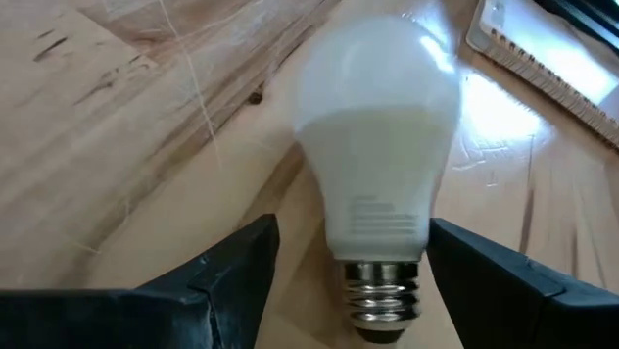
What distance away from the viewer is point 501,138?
0.656ft

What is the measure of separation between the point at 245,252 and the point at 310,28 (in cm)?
13.8

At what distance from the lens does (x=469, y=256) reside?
7.8 centimetres

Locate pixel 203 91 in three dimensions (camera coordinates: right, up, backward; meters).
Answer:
(-0.044, 0.034, -0.130)

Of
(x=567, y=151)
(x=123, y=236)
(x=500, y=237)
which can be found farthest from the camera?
(x=567, y=151)

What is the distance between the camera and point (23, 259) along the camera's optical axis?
8.5cm

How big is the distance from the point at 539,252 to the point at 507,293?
0.427 feet

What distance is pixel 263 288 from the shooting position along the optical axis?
9.6cm

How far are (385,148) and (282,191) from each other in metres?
0.046

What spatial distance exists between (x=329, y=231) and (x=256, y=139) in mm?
51

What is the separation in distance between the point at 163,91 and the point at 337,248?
89 mm

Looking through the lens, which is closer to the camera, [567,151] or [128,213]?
[128,213]

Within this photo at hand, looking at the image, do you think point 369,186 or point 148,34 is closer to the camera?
point 369,186

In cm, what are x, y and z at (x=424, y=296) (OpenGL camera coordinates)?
(4.6, -4.9, -12.7)

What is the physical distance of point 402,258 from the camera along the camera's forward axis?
3.74 inches

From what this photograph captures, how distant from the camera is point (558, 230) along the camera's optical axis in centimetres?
18.0

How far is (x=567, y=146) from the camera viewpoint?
0.229 metres

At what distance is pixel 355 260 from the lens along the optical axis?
0.098 meters

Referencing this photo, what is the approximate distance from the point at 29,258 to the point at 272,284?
68 millimetres

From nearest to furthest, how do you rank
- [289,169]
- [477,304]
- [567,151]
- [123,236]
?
[477,304]
[123,236]
[289,169]
[567,151]

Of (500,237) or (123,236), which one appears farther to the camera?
(500,237)

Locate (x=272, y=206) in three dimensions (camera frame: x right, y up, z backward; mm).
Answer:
(-14, -12, -119)

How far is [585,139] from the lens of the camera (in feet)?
0.805
